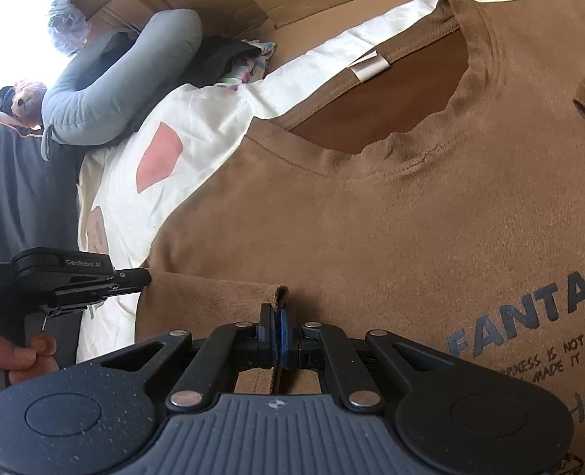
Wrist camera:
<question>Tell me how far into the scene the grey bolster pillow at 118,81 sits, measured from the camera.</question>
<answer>29.1 centimeters</answer>
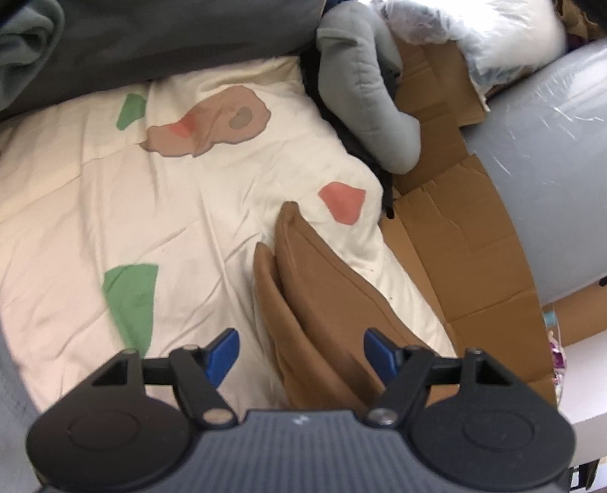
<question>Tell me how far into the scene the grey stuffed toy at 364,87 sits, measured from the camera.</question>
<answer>29.6 centimeters</answer>
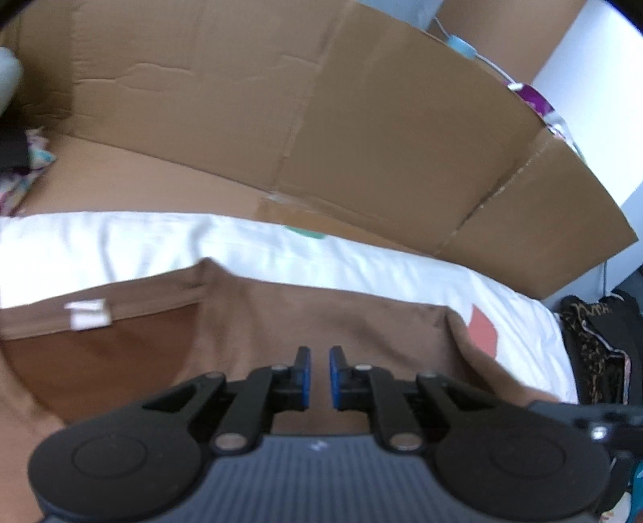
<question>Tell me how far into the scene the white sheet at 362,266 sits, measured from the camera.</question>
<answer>27.4 centimeters</answer>
